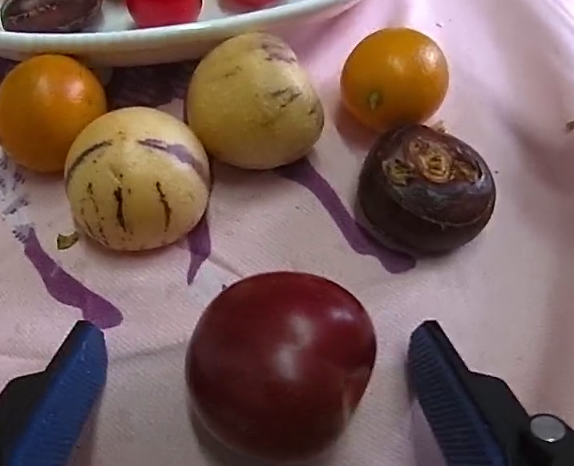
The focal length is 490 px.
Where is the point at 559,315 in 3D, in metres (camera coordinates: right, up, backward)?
(0.082, -0.026, -0.131)

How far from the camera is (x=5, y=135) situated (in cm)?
13.0

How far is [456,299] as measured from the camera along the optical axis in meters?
0.14

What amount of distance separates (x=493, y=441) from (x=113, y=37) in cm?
14.2

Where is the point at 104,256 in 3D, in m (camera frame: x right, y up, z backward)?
(-0.052, -0.007, -0.135)

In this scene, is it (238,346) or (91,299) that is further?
(91,299)

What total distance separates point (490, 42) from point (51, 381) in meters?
0.22

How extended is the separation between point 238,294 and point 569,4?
0.26 meters

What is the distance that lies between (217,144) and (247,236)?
0.03m

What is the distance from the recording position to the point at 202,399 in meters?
0.10

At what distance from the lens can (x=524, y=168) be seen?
6.47 inches

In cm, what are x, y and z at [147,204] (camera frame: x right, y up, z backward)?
(-3.4, 0.7, -11.8)

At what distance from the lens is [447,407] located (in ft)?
0.30

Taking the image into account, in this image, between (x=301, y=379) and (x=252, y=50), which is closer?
(x=301, y=379)

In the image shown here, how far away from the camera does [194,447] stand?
0.11 m

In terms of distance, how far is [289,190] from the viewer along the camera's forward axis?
0.15 meters

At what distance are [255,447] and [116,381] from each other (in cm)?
4.3

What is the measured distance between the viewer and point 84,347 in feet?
0.34

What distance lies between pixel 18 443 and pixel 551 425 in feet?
0.30

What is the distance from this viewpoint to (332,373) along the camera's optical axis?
3.77 inches

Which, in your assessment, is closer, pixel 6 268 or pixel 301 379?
pixel 301 379
